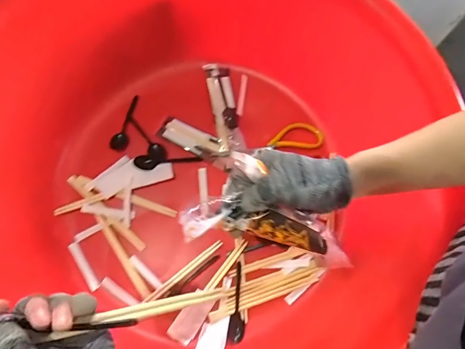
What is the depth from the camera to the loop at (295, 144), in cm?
63.2
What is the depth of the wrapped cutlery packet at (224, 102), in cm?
64.9
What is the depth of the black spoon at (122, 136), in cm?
64.8
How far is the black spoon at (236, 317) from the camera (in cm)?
54.5
